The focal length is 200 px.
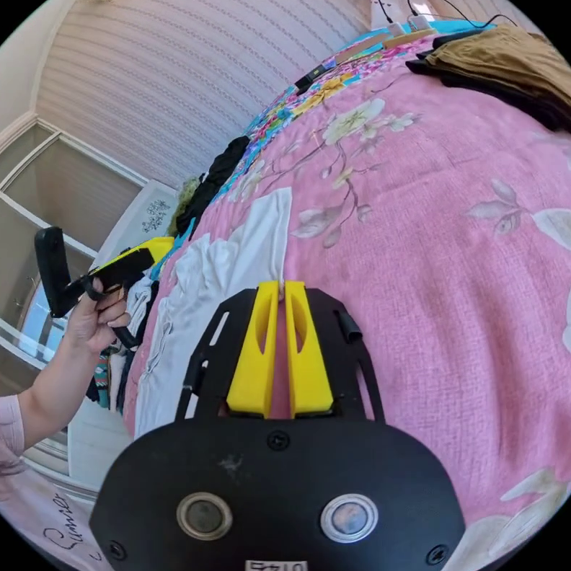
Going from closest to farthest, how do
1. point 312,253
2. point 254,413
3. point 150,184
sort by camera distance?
point 254,413 < point 312,253 < point 150,184

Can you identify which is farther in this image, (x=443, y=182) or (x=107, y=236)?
(x=107, y=236)

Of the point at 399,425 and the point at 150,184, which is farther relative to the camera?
the point at 150,184

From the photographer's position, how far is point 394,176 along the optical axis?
4.99 inches

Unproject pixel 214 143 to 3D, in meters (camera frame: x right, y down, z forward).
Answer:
(-0.564, -1.138, 1.324)

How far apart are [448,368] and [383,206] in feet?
0.351

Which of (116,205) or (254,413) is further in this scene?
(116,205)

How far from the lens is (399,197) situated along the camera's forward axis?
0.385 feet

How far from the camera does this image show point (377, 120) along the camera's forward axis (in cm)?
16.5

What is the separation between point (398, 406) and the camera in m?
0.070

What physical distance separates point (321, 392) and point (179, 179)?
2.099m

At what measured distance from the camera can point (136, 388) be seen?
47.4cm

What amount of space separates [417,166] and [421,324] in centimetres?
11.4

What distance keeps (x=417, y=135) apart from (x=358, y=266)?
0.435 ft

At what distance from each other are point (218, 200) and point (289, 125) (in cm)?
29.8

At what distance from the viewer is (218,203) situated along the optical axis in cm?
52.3

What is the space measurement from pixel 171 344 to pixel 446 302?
0.435 metres

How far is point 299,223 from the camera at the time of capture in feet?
0.628

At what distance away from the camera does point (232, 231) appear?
0.325m

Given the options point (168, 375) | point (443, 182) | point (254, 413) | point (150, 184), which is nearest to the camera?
point (254, 413)

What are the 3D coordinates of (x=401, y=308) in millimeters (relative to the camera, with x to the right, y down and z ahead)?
(57, 12, 90)

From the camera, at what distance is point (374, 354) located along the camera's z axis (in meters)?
0.090

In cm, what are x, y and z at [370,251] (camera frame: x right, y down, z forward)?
(5.3, -2.1, 11.9)
